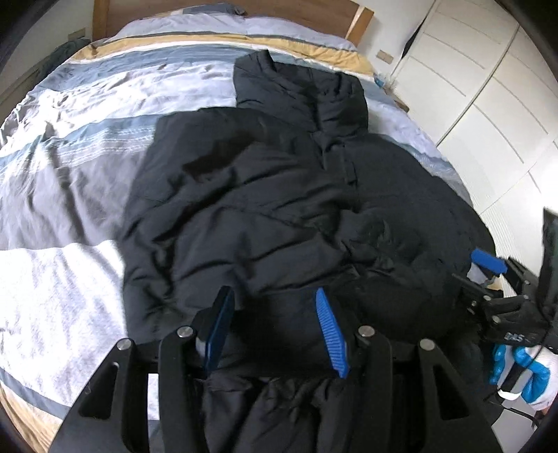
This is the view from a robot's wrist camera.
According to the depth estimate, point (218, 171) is 15.6 centimetres from the camera.
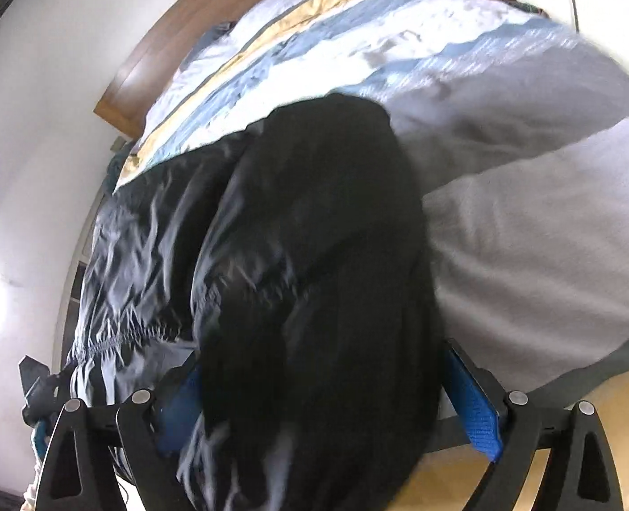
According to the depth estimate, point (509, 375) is 11.8 centimetres from the camera.
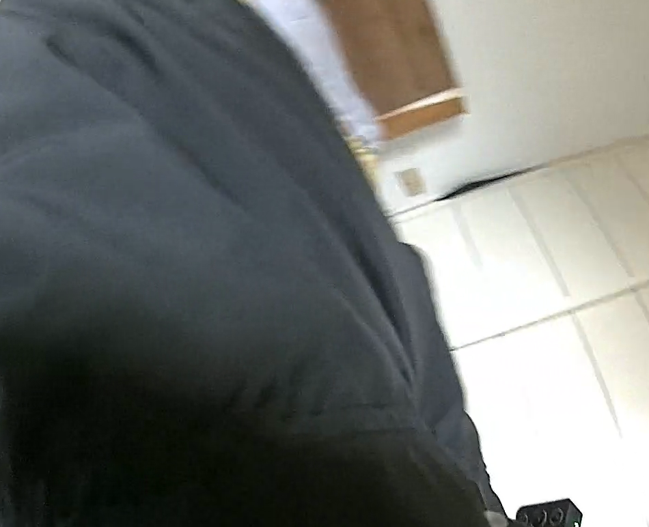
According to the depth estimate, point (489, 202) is 185.6 centimetres from the camera.
